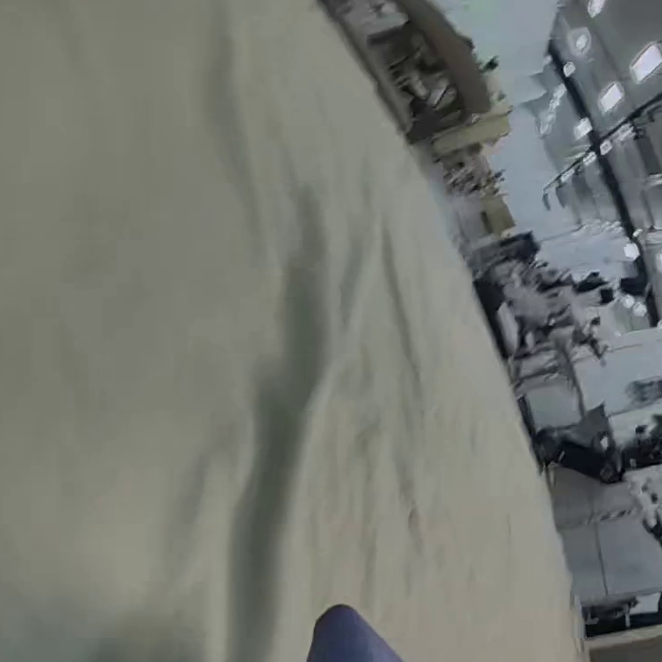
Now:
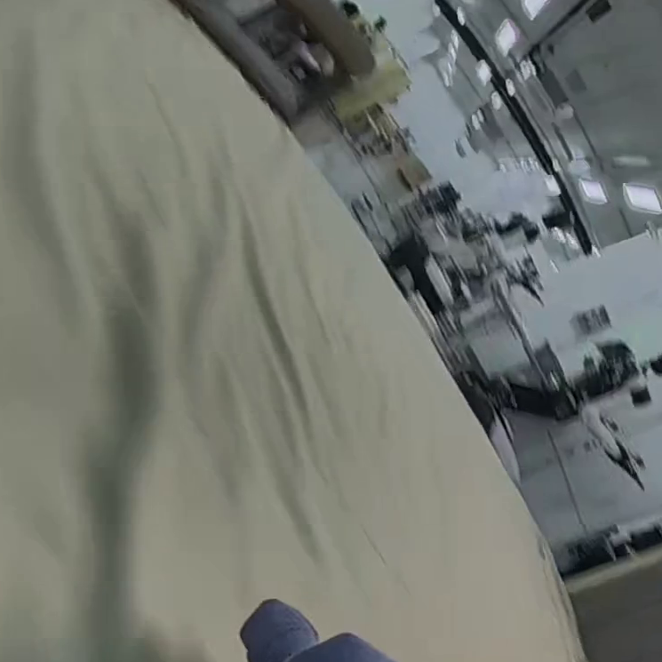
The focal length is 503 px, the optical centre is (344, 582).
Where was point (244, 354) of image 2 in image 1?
[382, 348]
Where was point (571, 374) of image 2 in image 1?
[622, 439]
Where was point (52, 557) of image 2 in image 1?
[231, 479]
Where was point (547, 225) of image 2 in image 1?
[621, 290]
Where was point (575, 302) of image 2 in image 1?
[634, 370]
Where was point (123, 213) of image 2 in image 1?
[297, 185]
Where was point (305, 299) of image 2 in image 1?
[424, 312]
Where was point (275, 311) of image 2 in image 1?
[404, 315]
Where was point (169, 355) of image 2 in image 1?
[330, 328]
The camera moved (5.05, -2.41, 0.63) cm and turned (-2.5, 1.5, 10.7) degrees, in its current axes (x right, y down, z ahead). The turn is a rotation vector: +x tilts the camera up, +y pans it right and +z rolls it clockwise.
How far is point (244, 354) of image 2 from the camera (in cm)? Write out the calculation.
Match in image 1: (382, 348)
Lens distortion: too large to triangulate
Estimated depth ≈ 29.5 cm
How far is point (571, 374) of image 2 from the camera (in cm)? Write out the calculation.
Match in image 1: (622, 439)
Lens distortion: too large to triangulate
Estimated depth ≈ 272.9 cm
